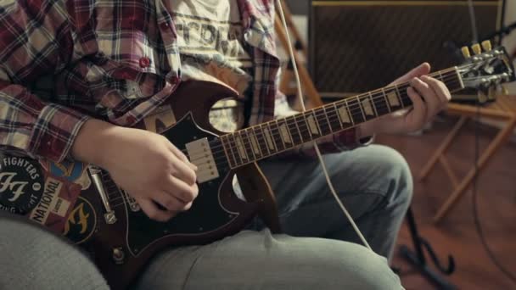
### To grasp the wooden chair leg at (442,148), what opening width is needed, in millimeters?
It's about 27 millimeters across.

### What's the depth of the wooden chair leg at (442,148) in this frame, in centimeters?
239.1 centimeters.

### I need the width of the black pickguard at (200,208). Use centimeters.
I'd say 22.9 centimeters.

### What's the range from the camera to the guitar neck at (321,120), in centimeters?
I'd say 117.7 centimeters.

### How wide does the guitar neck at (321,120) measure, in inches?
About 1.9 inches across.

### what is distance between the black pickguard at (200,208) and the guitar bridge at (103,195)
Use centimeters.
15.7 centimeters

